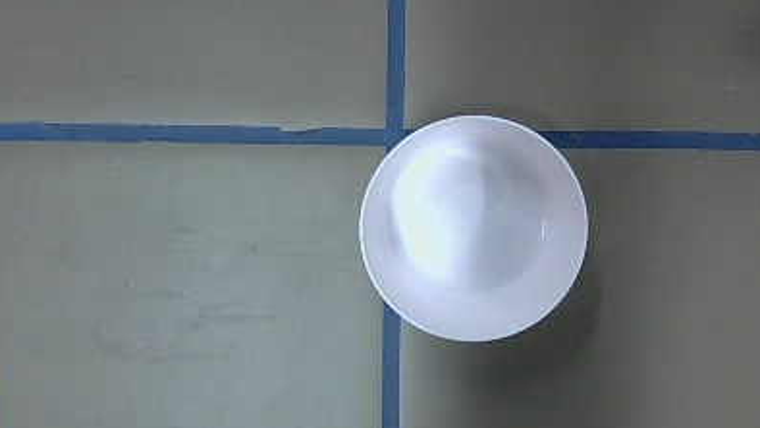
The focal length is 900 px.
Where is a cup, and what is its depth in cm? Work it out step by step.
Location: (473, 213)
Endpoints: (359, 228), (587, 228)
Size in pixels = 587 - 359 = 228 px
Real size ≈ 11.9 cm
Depth = focal length * real size / size in pixels = 900 * 11.9 / 228 = 47.0 cm
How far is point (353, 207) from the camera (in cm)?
50.9
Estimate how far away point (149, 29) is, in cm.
49.5
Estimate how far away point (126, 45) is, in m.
0.496
